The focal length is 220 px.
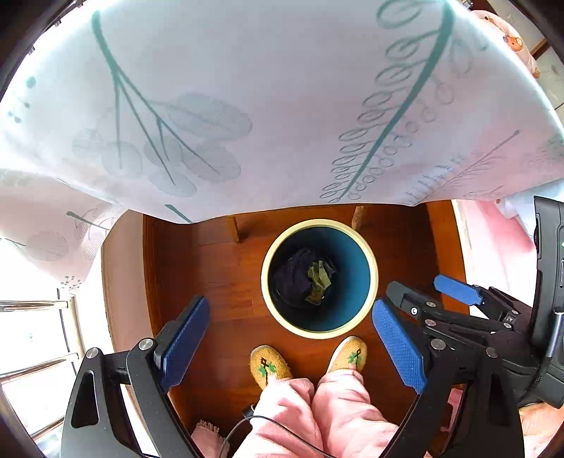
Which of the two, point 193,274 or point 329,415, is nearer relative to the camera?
point 329,415

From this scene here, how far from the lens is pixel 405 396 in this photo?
23.27 inches

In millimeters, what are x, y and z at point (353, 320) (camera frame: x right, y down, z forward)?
(124, 159, 393)

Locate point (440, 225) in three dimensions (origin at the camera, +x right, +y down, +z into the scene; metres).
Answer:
(0.434, -0.043, 0.516)

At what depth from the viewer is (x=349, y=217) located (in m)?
0.68

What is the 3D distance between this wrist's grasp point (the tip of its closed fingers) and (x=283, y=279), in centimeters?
46.1

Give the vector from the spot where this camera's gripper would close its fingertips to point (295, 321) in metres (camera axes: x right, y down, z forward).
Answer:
(0.010, 0.133, 0.292)

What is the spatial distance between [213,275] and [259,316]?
18.3cm

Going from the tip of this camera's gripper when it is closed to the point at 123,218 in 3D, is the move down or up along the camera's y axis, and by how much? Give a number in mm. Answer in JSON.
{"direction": "up", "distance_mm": 87}

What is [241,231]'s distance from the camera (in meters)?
0.64

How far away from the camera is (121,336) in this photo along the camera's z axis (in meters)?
0.32

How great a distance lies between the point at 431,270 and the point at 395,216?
0.26 m

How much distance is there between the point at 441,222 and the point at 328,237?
0.34 m

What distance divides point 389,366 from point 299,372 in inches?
12.50

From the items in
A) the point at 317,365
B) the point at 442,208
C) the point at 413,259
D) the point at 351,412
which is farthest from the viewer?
the point at 413,259

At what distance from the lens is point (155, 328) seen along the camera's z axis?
491 mm

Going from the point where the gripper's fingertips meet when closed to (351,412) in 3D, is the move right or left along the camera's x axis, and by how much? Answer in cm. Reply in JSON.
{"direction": "right", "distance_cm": 14.9}

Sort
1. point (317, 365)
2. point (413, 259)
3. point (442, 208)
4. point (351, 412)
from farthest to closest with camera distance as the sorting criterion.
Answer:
point (413, 259) > point (317, 365) > point (442, 208) > point (351, 412)

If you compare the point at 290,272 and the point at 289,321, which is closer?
the point at 289,321

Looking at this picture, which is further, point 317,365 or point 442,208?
point 317,365

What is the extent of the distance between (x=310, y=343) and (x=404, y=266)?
1.342 feet

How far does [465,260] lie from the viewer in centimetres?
42.4

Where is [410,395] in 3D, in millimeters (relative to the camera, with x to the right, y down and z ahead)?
(475, 614, 593)

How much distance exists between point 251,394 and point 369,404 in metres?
0.36

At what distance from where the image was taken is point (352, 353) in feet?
1.85

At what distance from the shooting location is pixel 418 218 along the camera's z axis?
2.343 feet

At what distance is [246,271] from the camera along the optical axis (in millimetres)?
623
